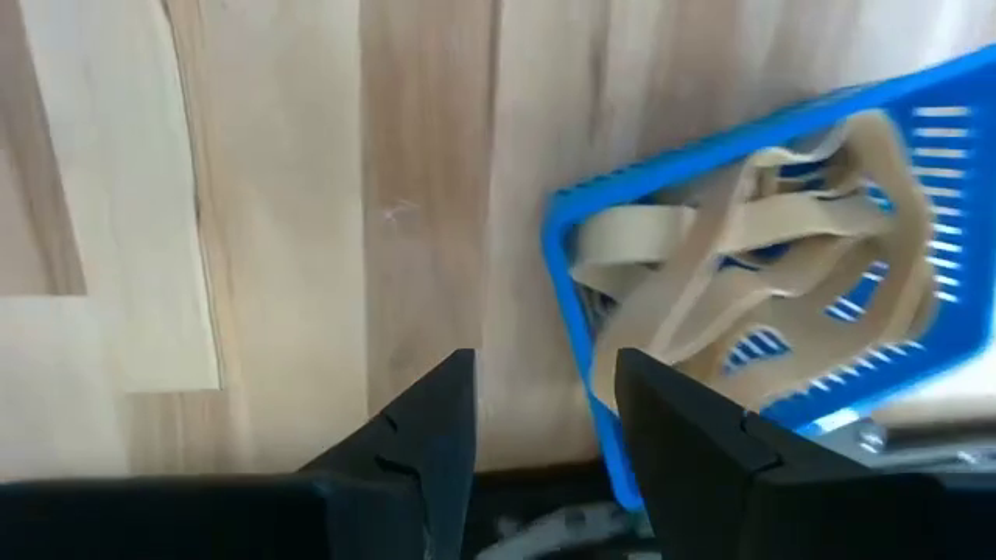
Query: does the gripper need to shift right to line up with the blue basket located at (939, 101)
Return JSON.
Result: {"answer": true}
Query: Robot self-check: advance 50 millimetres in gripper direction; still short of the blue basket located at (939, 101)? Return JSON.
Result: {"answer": true}
